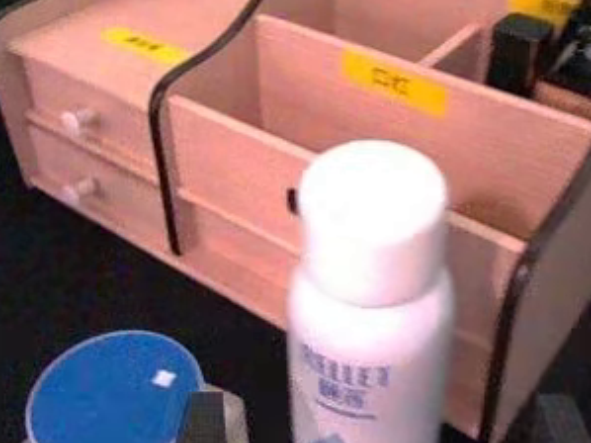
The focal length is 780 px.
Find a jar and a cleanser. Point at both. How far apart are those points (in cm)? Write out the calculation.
Jar: pixel (121, 432), depth: about 23.1 cm
Cleanser: pixel (366, 360), depth: about 18.8 cm
Difference across the image: about 7.9 cm
Depth difference = 23.1 - 18.8 = 4.3 cm
Straight-line distance = sqrt(difference across the image^2 + depth difference^2) = sqrt(7.9^2 + 4.3^2) = 9.0 cm
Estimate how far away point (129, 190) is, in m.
0.366
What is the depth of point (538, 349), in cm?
28.8
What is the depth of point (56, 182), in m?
0.404
